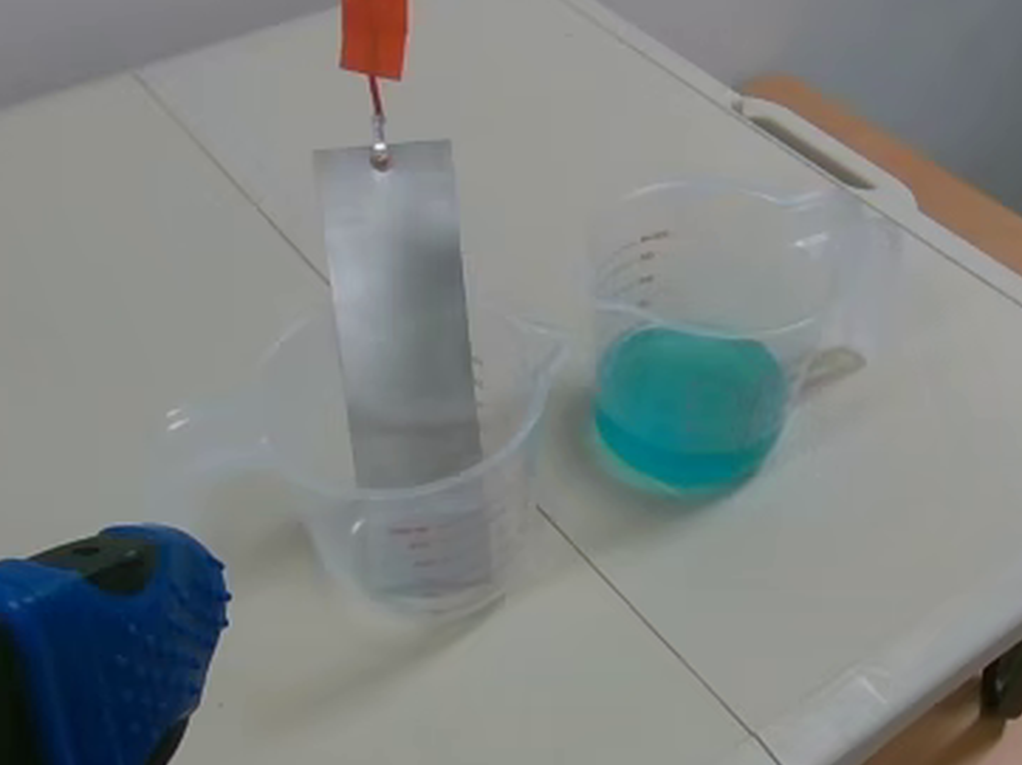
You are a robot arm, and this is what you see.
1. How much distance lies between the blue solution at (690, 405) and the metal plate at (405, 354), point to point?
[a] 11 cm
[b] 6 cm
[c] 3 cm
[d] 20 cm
[a]
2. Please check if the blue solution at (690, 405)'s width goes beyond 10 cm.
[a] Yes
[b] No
[b]
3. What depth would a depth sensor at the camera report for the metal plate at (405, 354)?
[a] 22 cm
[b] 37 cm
[b]
